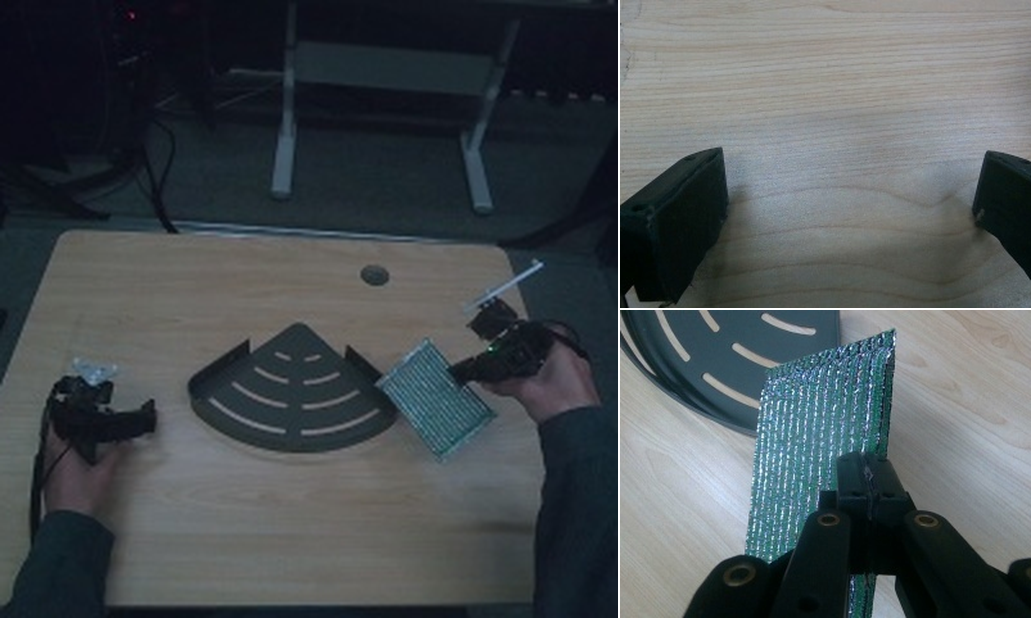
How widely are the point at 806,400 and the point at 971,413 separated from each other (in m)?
0.157

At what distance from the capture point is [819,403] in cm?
15.2

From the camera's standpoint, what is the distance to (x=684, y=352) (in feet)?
0.892

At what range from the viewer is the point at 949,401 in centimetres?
24.1

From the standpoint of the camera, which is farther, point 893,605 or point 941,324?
point 941,324

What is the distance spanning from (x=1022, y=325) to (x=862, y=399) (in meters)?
0.217

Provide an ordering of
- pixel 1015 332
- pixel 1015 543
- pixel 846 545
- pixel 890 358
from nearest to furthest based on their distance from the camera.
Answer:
pixel 846 545 → pixel 890 358 → pixel 1015 543 → pixel 1015 332

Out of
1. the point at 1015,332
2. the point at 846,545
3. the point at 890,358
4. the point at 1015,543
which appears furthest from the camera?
the point at 1015,332

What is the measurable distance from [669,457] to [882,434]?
22.2 cm

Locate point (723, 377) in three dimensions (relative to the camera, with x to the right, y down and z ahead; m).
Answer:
(-0.096, -0.082, 0.264)

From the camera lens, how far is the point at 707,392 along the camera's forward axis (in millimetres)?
263

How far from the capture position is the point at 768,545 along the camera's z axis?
0.564ft

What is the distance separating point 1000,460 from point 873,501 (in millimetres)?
201

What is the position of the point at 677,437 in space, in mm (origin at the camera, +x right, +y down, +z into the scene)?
(-138, -25, 263)

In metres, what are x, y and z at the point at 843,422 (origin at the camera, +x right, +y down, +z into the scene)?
(0.009, -0.020, 0.137)

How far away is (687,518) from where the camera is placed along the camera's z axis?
0.829 feet

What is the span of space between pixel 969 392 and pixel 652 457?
294 millimetres

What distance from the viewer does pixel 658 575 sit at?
24.9 centimetres

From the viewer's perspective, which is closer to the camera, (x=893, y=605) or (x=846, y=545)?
(x=846, y=545)

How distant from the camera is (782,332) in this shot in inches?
10.38

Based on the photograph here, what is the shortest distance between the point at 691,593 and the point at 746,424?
0.155 metres

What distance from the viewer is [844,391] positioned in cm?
13.7

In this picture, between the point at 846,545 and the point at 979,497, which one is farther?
the point at 979,497
